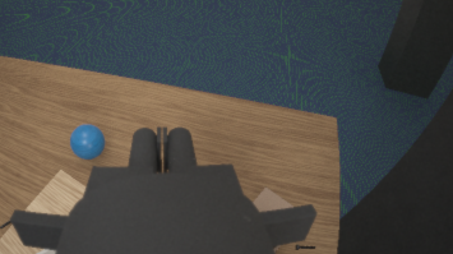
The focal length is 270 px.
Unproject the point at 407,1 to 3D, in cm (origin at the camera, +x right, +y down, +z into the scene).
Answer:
(133.8, -80.0, 150.5)

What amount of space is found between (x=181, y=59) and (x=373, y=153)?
4.701 ft

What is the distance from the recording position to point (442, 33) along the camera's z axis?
1.42 metres

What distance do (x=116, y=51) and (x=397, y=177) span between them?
197.7 centimetres

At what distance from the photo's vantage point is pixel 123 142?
1.395ft

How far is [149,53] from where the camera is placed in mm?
1925

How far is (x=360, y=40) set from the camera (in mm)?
2286

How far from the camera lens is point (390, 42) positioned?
1.82 metres

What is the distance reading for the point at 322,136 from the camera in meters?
0.47

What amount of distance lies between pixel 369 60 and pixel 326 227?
2146 millimetres

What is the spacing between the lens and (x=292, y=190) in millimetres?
397

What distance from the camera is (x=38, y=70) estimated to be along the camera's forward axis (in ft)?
1.72

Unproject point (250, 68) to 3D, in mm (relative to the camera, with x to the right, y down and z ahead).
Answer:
(176, -406, 1879)

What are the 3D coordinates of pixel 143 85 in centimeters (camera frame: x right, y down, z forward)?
(-16.3, -8.0, 51.4)

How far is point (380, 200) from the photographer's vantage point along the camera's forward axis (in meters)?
0.61

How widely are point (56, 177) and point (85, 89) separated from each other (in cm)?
20.9
